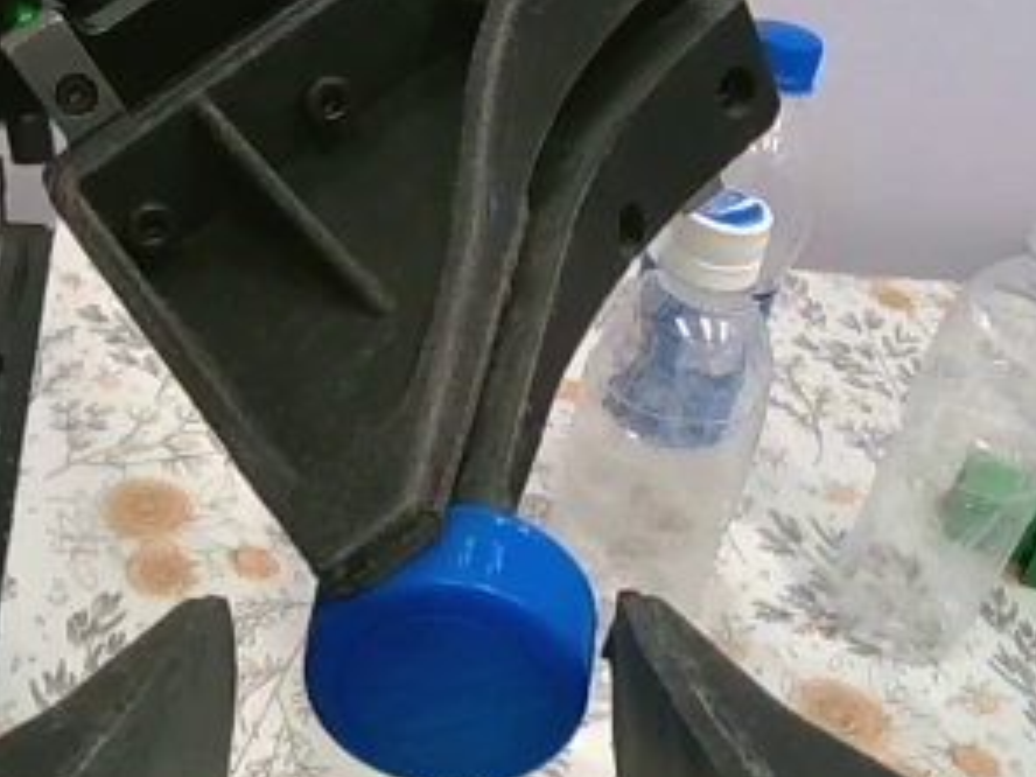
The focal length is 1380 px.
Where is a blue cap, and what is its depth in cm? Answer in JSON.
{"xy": [446, 670], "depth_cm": 13.6}
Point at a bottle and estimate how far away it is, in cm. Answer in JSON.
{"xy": [1013, 372], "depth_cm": 51.1}
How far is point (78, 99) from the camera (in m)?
0.189
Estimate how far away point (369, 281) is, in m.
0.157
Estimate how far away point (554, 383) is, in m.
0.169
